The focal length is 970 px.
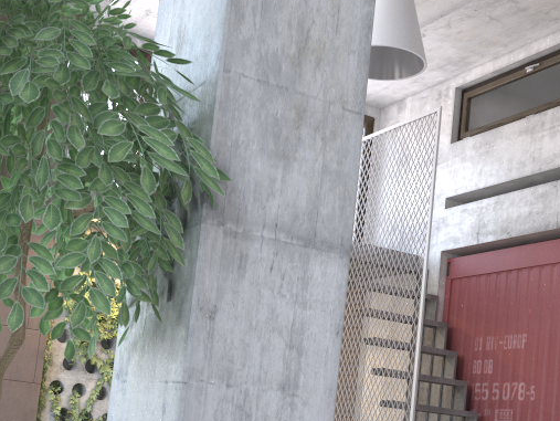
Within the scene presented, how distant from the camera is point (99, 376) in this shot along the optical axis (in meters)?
9.41

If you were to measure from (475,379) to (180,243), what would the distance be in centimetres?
753

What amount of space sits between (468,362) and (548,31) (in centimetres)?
316

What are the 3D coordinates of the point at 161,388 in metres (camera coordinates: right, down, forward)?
(-0.28, 0.42, 2.24)

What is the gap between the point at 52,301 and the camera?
2444 millimetres

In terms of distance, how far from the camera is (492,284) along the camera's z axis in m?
9.36

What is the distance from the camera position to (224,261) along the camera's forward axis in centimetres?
223

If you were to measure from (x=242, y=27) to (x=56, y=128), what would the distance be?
0.57m

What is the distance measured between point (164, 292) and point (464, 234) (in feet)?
25.2

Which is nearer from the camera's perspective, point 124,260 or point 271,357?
point 124,260

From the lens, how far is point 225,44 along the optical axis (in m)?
2.32

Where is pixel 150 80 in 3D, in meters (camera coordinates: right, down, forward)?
(-0.29, -0.28, 2.18)

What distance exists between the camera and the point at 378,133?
379 inches

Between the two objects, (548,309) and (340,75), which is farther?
(548,309)

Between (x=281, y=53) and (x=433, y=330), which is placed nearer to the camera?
(x=281, y=53)

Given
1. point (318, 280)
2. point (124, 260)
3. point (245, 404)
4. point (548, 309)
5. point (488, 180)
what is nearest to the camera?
point (124, 260)

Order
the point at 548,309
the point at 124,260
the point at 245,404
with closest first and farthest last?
1. the point at 124,260
2. the point at 245,404
3. the point at 548,309

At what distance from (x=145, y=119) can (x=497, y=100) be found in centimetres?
824

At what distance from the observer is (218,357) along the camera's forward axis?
7.16 feet

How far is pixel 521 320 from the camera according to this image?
29.2ft

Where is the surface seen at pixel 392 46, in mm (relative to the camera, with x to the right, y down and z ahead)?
(529, -761, 4734)

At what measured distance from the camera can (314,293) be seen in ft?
7.66

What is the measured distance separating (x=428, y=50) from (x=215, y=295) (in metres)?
8.04
